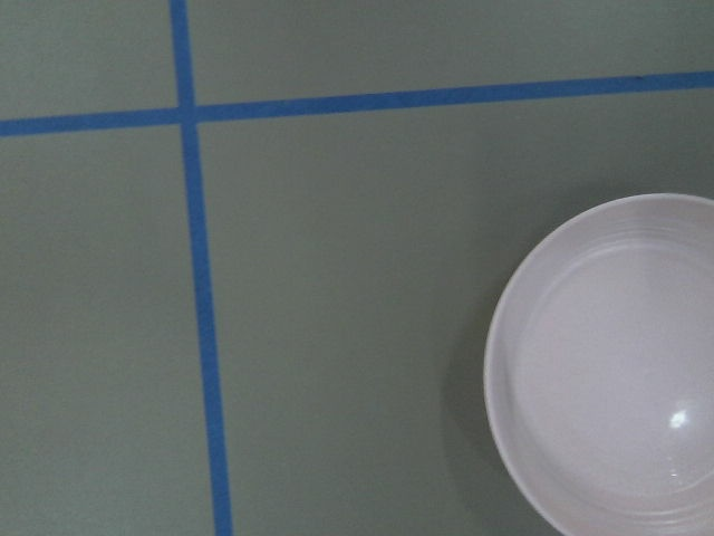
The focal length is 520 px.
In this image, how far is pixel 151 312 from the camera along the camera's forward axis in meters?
0.286

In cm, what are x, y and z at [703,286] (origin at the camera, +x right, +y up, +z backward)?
(19.1, -0.9, -28.4)

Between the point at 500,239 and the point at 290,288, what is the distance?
120 millimetres

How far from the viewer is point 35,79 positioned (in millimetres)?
286

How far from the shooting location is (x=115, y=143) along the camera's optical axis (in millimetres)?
286

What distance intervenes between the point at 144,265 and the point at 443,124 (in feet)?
0.601

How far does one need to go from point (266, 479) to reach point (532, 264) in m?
0.188

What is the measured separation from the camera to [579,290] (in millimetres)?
288

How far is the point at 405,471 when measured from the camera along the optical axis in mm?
288

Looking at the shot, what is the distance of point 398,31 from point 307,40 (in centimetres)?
5.1

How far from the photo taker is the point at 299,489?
28.7cm

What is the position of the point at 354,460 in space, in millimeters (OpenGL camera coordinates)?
(-2, -106, -288)

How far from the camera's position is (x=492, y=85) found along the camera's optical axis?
0.949 feet

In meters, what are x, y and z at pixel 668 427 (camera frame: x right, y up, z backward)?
(0.174, -0.088, -0.288)

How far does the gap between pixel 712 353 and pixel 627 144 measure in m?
0.125

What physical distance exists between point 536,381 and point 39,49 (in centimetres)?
33.2

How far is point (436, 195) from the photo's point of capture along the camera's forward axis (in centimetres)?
28.8

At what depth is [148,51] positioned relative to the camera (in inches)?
11.28
